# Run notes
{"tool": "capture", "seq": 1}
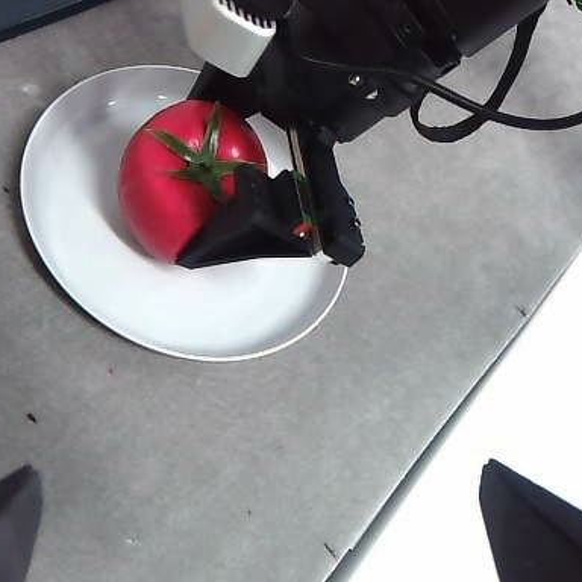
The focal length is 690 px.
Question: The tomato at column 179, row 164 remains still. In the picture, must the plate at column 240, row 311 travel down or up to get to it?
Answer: up

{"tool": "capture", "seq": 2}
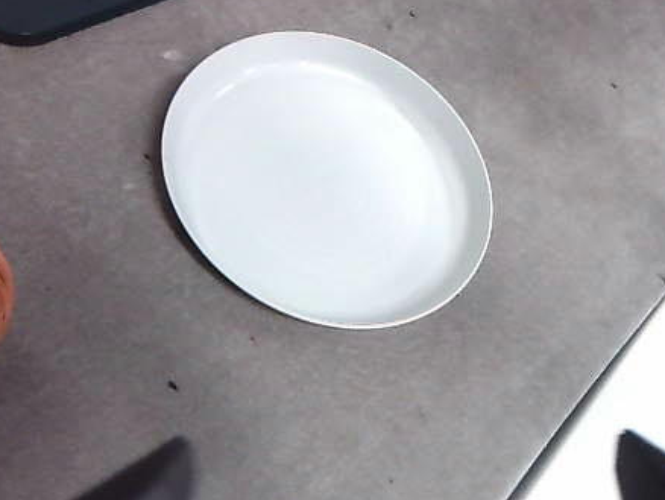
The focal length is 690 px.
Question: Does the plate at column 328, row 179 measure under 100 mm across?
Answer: no

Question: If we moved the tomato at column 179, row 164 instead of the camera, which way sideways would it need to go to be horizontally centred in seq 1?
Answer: right

